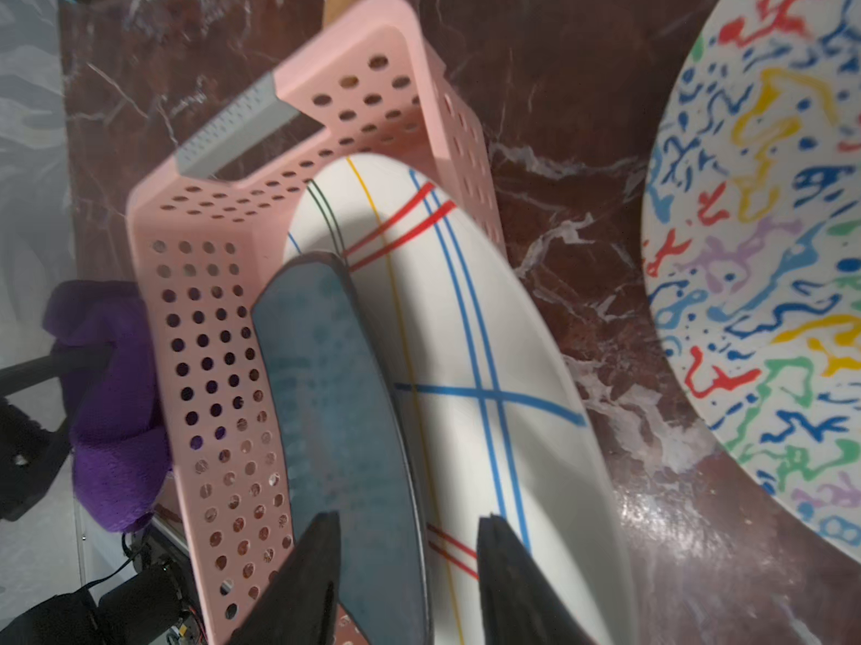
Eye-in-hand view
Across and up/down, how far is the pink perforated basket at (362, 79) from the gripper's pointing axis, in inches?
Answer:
Left by 0.9 inches, then up by 4.0 inches.
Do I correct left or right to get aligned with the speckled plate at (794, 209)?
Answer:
Right.
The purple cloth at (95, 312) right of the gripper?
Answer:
Nope.
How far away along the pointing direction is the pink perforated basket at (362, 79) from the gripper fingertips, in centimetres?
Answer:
10.6 centimetres.
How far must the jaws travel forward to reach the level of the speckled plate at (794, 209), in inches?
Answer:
2.8 inches.
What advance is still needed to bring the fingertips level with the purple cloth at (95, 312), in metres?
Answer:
0.121 metres.
